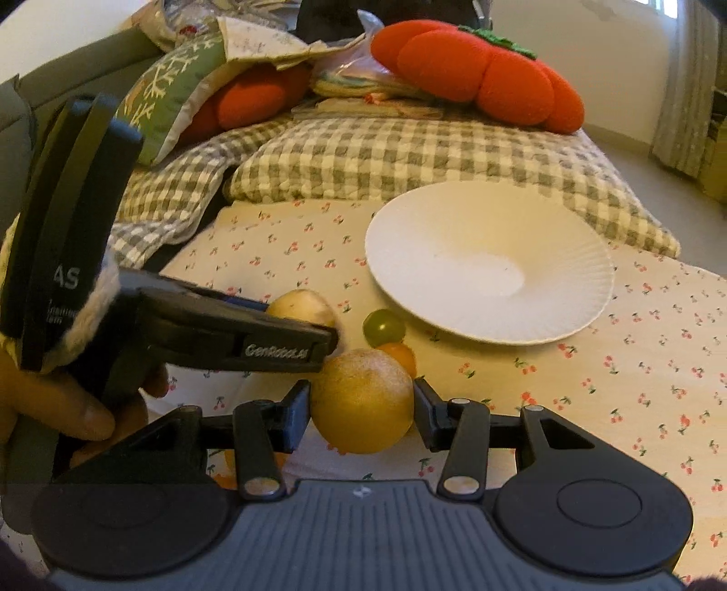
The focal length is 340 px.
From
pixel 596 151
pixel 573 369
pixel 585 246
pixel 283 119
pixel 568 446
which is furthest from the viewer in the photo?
pixel 283 119

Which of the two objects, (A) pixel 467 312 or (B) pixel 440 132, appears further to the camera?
(B) pixel 440 132

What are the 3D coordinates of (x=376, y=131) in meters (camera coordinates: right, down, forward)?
(0.020, -0.231, 0.399)

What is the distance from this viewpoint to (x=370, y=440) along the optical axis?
12.2 centimetres

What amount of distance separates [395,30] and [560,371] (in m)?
0.518

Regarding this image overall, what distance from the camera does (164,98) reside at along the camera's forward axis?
15.24 inches

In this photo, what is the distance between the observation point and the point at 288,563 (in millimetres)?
38

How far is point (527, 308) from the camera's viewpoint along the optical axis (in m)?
0.235

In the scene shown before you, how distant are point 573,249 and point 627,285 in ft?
0.298

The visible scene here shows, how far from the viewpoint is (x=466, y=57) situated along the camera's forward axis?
0.343 meters

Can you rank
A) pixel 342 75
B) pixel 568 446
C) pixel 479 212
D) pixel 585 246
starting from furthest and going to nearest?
1. pixel 342 75
2. pixel 479 212
3. pixel 585 246
4. pixel 568 446

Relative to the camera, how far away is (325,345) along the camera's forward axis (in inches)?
5.67

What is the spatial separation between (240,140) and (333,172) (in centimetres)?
21.8

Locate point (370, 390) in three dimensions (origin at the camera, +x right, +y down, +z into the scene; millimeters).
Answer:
(4, 30, 123)

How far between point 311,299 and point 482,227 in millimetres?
188

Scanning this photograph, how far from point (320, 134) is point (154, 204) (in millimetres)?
253

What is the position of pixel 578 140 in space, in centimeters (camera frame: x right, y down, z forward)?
(33.0, -25.6, 38.9)

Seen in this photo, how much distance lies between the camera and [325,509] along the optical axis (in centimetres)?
5.1

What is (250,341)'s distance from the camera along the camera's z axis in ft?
0.378

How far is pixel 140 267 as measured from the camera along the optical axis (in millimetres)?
320

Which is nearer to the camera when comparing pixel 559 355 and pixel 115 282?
pixel 115 282

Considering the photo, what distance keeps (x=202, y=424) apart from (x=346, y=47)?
655mm

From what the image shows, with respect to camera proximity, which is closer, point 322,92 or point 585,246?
point 585,246
